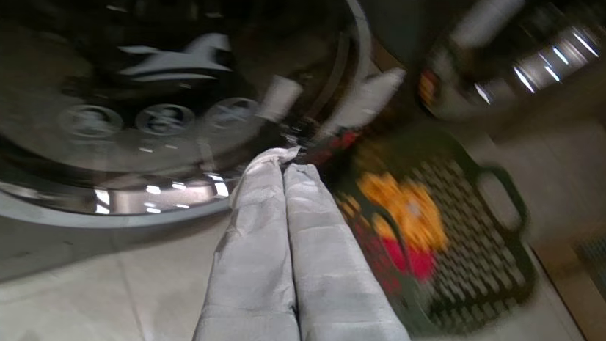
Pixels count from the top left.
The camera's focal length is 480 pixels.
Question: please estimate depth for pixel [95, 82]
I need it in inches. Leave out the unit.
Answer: 19.0

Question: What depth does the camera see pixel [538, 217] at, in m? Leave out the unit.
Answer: 1.460

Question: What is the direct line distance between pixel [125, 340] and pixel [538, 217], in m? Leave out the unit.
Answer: 1.182

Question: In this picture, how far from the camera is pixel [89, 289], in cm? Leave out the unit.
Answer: 92.1

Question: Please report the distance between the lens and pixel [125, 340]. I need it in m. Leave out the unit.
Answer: 0.897

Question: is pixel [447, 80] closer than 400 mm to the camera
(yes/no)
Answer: no

